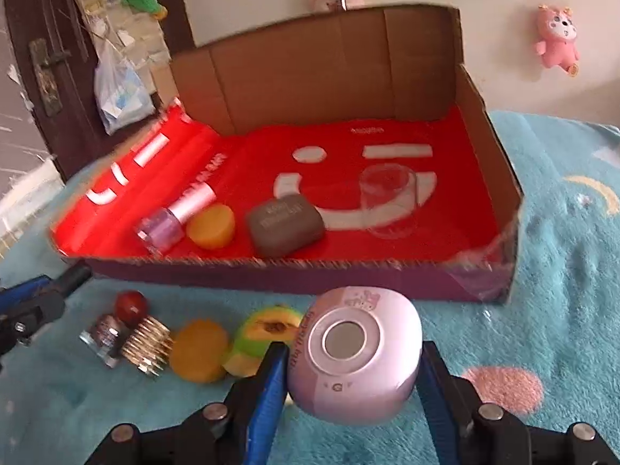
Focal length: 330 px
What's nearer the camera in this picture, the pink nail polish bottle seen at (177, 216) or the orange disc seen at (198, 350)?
the orange disc
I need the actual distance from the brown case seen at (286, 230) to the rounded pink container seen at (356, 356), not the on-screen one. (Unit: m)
approx. 0.125 m
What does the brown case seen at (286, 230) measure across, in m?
approx. 0.048 m
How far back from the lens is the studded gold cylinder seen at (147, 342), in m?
approx. 0.156 m
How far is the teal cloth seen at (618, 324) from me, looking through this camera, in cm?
approx. 14.2 cm
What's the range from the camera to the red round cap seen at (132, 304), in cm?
approx. 18.2 cm
